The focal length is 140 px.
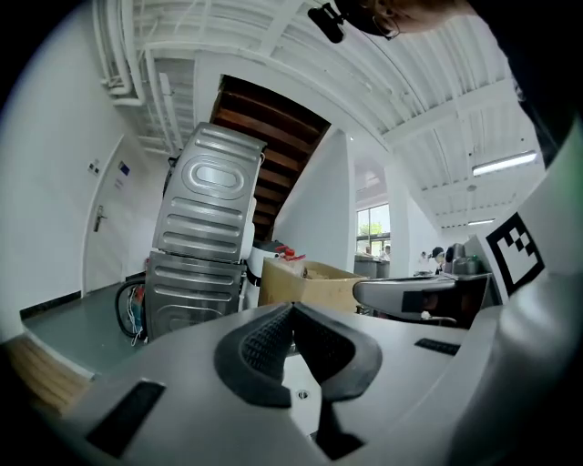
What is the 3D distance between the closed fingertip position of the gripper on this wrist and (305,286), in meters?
0.516

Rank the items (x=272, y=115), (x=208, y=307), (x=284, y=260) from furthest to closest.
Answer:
(x=272, y=115) > (x=284, y=260) > (x=208, y=307)

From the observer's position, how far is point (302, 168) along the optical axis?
1.718m

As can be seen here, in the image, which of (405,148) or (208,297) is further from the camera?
(405,148)

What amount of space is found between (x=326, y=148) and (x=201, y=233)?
5.485 ft

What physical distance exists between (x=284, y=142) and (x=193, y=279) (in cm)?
160.1

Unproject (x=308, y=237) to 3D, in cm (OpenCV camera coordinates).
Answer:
(19.5, 3.0, 158.4)

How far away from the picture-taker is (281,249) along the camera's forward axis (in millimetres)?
952

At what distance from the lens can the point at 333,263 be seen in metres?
1.177

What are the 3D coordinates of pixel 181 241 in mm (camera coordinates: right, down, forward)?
(-550, 36, 583)

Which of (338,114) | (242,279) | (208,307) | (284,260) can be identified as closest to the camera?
(208,307)

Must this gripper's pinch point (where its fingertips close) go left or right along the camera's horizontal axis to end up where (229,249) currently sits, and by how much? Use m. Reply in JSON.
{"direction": "left", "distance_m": 0.343}

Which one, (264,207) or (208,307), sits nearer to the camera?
(208,307)

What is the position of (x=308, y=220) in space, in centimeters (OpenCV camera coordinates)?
(20.2, -16.6, 163.2)

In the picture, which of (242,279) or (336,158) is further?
(336,158)

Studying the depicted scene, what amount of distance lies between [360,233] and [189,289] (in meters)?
4.978

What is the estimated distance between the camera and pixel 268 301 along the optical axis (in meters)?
0.816

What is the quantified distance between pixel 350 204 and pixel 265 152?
1.185 m

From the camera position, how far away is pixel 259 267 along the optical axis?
1376mm

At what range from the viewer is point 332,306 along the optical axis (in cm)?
65.5

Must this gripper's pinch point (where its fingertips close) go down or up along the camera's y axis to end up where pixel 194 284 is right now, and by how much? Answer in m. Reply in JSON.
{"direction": "down", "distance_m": 0.202}

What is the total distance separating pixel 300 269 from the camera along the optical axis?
850 millimetres

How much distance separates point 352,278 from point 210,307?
0.791 metres

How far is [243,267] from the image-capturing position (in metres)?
0.731

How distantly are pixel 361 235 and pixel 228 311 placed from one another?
4.787 metres

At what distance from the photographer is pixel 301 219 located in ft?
5.824

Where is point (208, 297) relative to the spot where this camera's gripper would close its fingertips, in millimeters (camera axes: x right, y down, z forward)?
(-444, 276, 511)
